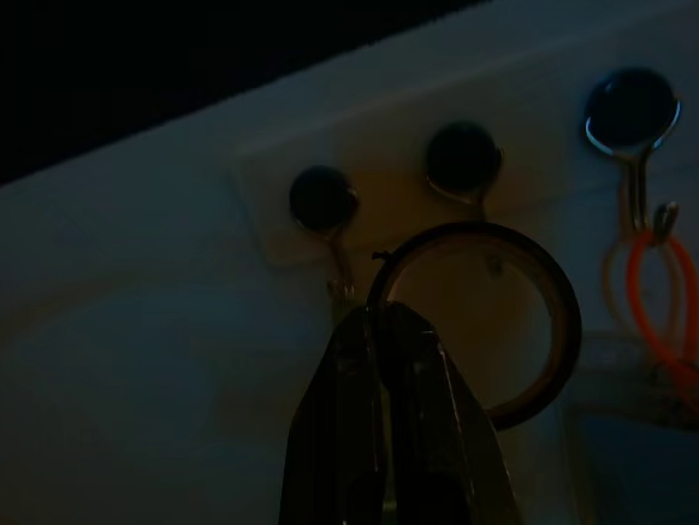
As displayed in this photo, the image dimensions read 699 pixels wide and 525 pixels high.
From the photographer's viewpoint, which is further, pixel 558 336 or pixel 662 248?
pixel 662 248

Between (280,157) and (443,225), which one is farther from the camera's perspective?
(280,157)

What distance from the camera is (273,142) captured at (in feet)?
0.524

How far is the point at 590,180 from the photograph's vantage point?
144 millimetres

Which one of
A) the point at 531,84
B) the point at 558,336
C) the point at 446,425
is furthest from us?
the point at 531,84

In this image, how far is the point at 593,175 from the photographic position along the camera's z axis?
0.143 meters

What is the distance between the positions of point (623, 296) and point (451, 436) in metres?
0.105

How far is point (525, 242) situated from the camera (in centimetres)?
11.3

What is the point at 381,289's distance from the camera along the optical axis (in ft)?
0.382

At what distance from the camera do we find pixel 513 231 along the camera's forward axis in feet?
0.373

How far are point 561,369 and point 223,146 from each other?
0.122 m

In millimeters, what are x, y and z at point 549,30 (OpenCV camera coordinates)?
(56, -65, 136)

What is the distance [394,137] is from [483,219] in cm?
3.7

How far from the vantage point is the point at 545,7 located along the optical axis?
0.136 m

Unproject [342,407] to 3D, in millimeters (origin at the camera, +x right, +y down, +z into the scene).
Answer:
(-1, 23, 79)

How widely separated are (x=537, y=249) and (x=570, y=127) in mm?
51

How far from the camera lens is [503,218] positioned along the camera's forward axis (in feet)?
0.494

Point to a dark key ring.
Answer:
(486, 320)
